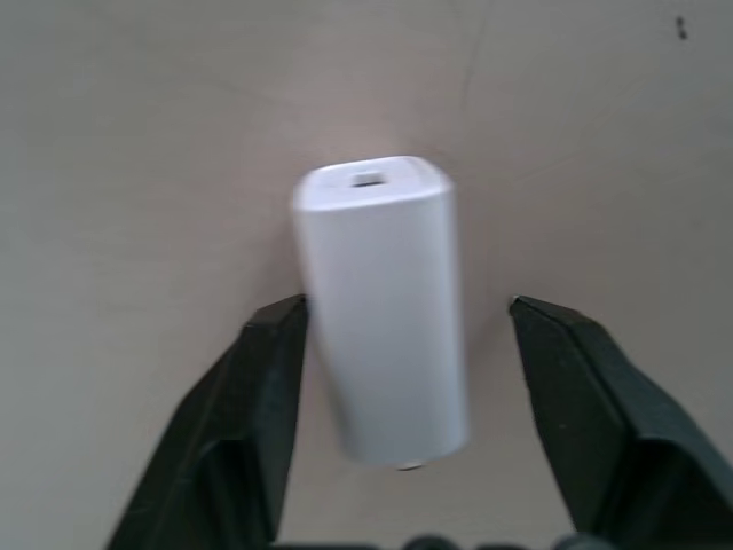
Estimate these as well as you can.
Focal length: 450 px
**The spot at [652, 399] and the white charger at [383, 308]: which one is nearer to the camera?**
The spot at [652, 399].

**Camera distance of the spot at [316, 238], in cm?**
8.7 centimetres.

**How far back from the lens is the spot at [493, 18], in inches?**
3.6 inches.

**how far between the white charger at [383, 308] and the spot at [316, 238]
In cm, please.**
1.9 centimetres.

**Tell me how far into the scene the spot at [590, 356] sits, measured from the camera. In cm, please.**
7.1 centimetres.

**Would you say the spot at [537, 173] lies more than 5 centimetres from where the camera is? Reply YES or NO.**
YES.

